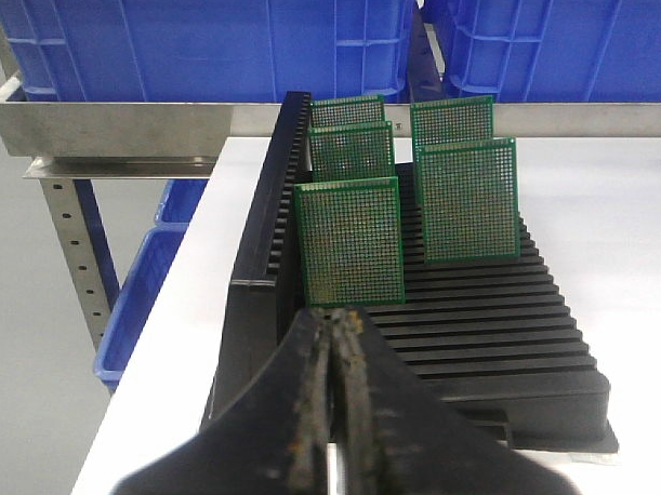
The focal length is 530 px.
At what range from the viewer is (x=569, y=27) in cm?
50.6

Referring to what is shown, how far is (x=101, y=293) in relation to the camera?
0.885m

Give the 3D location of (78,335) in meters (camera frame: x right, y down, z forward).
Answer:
(-0.635, 0.221, 1.357)

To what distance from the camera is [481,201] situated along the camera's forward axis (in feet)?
1.080

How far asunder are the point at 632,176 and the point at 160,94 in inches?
18.71

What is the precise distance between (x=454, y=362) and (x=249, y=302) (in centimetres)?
11.8

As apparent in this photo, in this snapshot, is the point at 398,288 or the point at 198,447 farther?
the point at 398,288

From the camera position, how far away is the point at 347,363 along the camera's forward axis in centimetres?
9.8

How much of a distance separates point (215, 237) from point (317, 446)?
0.356 meters

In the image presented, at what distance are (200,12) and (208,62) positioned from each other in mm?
50

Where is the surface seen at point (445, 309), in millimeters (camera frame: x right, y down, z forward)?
(66, 36, 309)

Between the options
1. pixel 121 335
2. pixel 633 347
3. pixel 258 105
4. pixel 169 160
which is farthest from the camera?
pixel 121 335

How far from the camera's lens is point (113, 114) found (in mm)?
560

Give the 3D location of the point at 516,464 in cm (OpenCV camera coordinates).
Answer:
(2.2, 2.5, 6.3)

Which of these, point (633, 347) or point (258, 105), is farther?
point (258, 105)

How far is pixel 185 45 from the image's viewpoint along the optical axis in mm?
518

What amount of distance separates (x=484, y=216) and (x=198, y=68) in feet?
1.144

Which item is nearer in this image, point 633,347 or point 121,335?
point 633,347

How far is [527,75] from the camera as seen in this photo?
21.27 inches

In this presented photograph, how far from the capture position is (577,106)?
555 millimetres

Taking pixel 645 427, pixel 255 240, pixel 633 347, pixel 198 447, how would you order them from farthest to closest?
pixel 633 347, pixel 645 427, pixel 255 240, pixel 198 447

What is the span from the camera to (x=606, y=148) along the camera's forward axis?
21.57 inches

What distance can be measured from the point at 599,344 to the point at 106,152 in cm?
51.8
